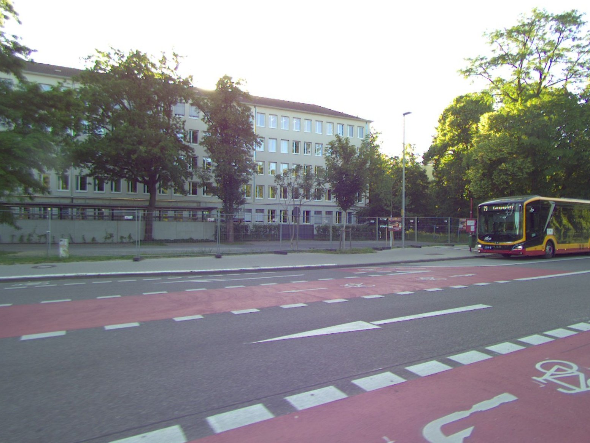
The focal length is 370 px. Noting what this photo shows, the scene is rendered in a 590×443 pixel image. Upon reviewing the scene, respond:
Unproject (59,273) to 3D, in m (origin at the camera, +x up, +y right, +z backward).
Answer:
(-1.61, -7.56, -12.06)

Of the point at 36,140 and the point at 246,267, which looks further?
the point at 36,140

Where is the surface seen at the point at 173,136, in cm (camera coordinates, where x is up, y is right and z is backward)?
(797, -1191, -3683)

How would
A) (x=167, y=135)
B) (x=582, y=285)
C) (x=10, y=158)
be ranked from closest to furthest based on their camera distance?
(x=582, y=285), (x=10, y=158), (x=167, y=135)

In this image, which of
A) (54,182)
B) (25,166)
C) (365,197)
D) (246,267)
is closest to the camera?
(246,267)

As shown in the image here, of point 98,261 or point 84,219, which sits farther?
point 84,219

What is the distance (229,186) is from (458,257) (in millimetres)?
24080

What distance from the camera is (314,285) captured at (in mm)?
9141

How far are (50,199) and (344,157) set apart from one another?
2839 cm

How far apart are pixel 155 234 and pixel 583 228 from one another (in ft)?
114

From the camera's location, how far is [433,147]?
47776 millimetres

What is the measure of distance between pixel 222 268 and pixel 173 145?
23824 mm

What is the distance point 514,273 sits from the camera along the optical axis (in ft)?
38.1

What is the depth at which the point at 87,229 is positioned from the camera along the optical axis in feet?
116

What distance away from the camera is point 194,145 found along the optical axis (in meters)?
48.5

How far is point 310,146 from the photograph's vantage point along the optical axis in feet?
180

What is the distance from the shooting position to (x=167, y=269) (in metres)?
13.1

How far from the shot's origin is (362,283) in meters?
9.52

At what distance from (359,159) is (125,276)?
13725 mm

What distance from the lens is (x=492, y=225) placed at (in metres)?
21.6

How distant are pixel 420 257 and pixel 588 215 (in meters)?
12.5

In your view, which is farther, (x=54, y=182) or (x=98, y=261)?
(x=54, y=182)

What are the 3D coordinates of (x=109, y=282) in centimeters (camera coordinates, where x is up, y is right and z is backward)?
(-158, -502, -1016)
